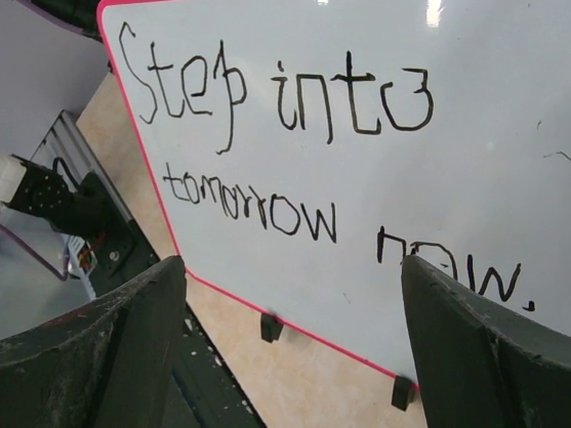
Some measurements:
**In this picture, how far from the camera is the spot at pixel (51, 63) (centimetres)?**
82.0 cm

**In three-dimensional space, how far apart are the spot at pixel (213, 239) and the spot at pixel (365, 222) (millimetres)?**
195 mm

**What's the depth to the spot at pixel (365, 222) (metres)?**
0.299 m

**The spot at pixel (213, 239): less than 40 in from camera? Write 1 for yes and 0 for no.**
1

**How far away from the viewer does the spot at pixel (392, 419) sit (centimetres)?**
38.5 cm

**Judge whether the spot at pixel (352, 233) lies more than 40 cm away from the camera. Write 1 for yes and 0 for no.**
0

